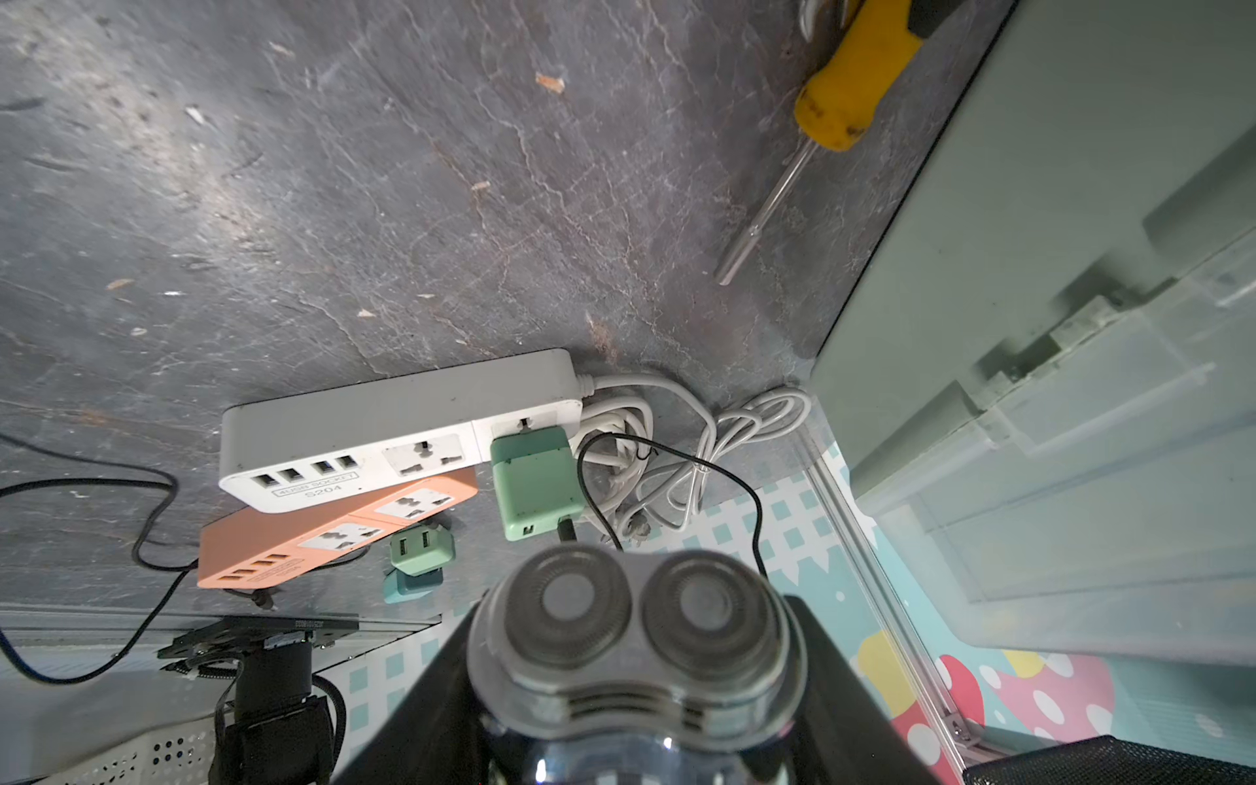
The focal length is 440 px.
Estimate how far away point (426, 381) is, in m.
0.21
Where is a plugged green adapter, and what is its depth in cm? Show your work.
Pixel: (534, 464)
Edges: (496, 491), (575, 473)
Size in the image = sqrt((575 - 496)**2 + (491 - 473)**2) = 81 px
Physical size ~ 4.0 cm
Depth = focal length * physical size / size in the image = 440 * 4.0 / 81 = 21.7 cm
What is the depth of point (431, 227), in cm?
15.6
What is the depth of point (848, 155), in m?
0.20
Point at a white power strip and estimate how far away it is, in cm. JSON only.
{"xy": [311, 448], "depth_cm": 19.1}
